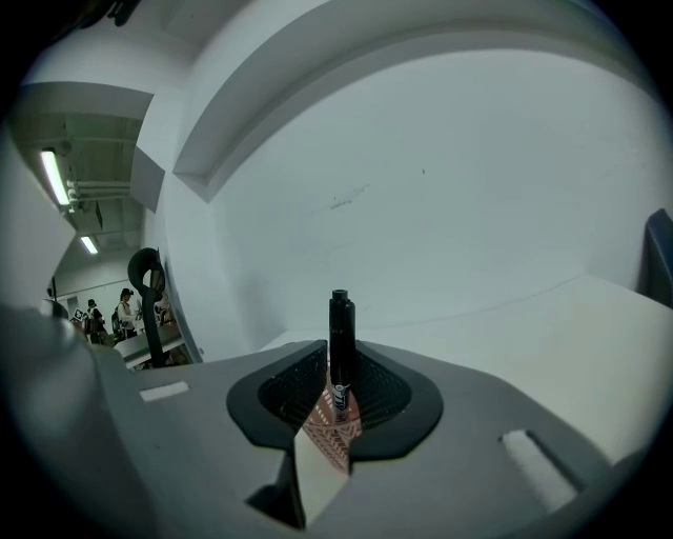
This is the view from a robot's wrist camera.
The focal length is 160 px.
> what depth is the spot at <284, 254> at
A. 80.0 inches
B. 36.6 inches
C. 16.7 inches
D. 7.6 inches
C
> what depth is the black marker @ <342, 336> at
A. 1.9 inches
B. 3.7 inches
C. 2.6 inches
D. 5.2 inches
B
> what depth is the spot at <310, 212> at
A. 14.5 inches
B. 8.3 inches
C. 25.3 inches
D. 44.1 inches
A
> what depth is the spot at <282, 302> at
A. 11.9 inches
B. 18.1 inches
B
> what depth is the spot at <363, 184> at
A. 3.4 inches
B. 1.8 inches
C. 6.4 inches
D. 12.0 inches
D
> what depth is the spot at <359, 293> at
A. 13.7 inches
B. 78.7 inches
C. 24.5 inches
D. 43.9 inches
A
